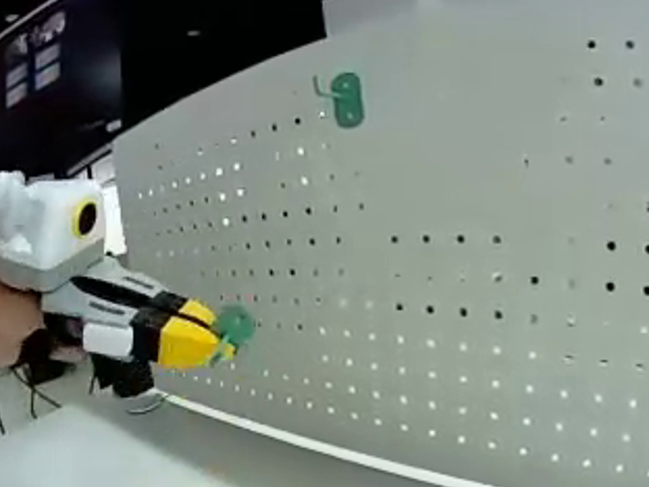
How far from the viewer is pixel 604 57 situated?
0.219m

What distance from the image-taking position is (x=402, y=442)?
0.343 metres

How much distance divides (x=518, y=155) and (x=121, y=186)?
19.07 inches

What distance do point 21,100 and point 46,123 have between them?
0.105 metres

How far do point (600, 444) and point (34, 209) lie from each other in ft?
1.346

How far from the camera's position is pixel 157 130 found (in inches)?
18.91

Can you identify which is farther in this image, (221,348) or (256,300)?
(256,300)

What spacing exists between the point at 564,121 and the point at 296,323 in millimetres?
279

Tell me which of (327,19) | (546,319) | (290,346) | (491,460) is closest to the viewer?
(546,319)

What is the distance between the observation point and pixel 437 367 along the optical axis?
317mm

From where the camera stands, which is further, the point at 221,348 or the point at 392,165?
the point at 392,165

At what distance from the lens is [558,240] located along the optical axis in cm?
25.5

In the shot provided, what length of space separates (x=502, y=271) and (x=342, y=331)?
0.147m

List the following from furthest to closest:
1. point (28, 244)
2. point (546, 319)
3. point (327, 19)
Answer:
point (327, 19), point (546, 319), point (28, 244)

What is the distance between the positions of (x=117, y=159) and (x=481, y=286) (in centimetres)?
48.3

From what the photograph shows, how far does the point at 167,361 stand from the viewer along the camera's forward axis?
0.255 meters

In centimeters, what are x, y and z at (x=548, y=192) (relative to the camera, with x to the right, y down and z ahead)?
(14.0, -3.9, 25.5)

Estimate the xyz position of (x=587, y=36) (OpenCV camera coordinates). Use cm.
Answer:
(16.2, -14.3, 22.3)

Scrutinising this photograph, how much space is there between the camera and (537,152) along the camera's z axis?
256 mm

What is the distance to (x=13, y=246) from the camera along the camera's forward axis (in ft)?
0.753

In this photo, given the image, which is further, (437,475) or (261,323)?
(261,323)

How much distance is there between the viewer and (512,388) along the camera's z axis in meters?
0.281

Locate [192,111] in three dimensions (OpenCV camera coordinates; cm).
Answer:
(-13.4, -14.5, 43.8)
